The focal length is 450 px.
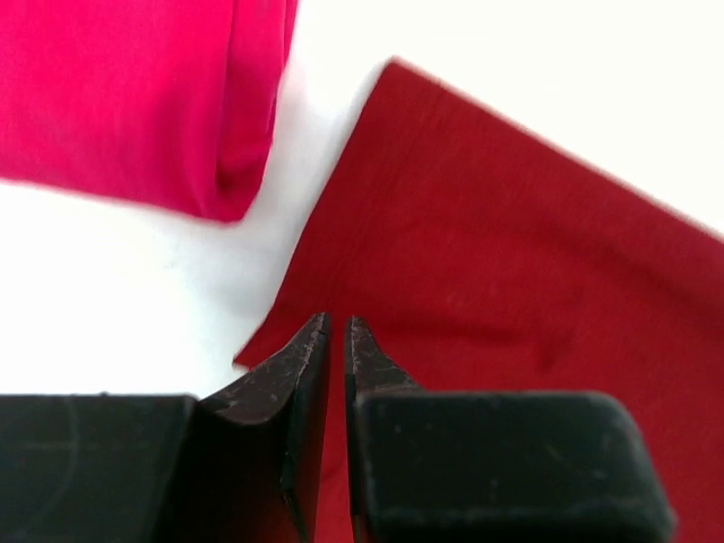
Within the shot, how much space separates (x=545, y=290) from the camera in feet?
0.600

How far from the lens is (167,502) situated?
0.038 metres

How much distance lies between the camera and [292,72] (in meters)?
0.178

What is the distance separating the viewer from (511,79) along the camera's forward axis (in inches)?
6.76

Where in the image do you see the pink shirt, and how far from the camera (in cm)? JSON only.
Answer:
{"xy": [126, 102], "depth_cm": 14.5}

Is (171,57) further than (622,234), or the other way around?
(622,234)

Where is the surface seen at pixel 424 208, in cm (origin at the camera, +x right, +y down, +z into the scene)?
(2.9, -2.7, 18.0)

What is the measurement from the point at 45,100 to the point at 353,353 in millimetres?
139

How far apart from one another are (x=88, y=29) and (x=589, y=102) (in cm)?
18.3

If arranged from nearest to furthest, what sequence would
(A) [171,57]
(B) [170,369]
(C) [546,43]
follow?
(A) [171,57], (C) [546,43], (B) [170,369]

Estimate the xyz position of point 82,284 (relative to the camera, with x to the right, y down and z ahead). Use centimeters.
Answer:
(-12.5, 0.4, 20.3)

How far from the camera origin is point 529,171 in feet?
0.564

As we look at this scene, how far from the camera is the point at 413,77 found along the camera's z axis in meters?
0.172

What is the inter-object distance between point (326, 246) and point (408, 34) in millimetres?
89

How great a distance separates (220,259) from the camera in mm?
195

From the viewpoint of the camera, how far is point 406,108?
0.173 m

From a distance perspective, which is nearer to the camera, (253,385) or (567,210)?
(253,385)

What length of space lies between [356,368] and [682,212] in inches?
6.29
